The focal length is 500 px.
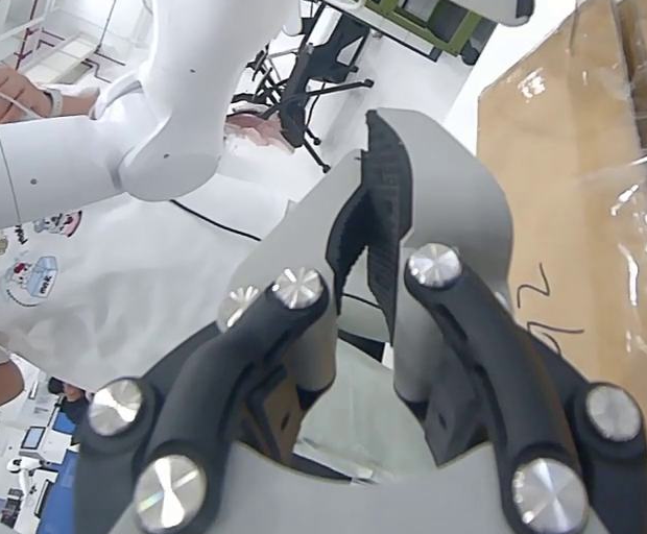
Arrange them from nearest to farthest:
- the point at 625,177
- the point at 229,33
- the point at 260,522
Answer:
the point at 260,522
the point at 625,177
the point at 229,33

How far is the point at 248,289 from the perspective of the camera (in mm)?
89

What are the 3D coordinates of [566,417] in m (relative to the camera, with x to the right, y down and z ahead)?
(0.035, 0.022, 0.074)

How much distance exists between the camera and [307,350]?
3.36 inches

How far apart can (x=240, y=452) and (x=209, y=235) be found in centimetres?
70.9

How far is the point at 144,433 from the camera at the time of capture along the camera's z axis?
0.244 ft

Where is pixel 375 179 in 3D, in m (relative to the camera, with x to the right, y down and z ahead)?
(0.010, -0.019, 0.109)

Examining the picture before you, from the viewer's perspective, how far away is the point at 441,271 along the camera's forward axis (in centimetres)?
7.9

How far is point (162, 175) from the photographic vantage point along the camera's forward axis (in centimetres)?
49.4

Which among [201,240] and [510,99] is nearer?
[510,99]

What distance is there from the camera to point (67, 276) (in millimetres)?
704

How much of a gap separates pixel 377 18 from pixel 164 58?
159.6cm

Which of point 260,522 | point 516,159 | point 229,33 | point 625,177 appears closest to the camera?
point 260,522

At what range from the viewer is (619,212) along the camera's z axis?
187 millimetres

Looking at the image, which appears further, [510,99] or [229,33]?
[229,33]

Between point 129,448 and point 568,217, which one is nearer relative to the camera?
point 129,448

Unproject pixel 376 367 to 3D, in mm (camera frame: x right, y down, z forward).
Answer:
(82, 164, 878)

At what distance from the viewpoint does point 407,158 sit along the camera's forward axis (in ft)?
0.315

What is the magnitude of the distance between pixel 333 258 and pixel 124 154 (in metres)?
0.439

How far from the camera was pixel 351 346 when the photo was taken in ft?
2.914

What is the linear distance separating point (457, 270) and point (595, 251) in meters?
0.148

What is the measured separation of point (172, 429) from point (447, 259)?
0.045 m
